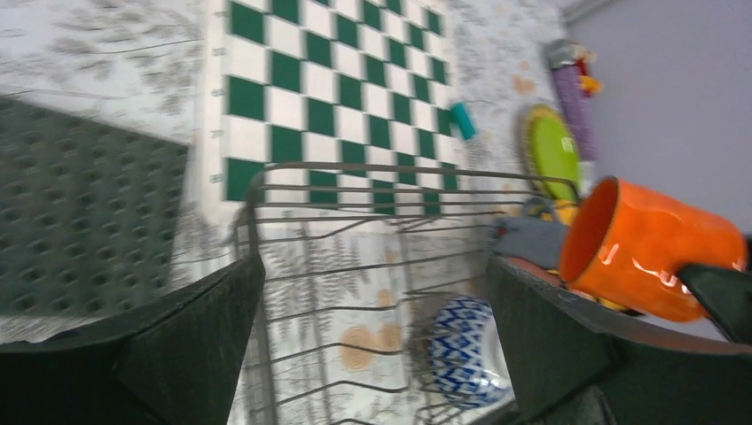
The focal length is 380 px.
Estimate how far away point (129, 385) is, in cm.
7.0
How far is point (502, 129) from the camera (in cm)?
58.9
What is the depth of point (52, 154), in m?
0.232
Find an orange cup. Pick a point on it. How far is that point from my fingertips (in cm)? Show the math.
Where the fingertips would meet: pixel (372, 264), depth ≈ 14.9 cm
Orange cup: pixel (638, 235), depth ≈ 24.4 cm
Forward = object depth − fingertip depth = 24.4 − 14.9 = 9.5 cm
Right of the fingertips ≈ 17.0 cm
Down from the fingertips ≈ -0.7 cm
Straight-line distance = √(forward² + right² + down²) = √(9.5² + 17.0² + (-0.7)²) = 19.5 cm
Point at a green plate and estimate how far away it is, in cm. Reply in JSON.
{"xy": [554, 157], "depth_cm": 64.2}
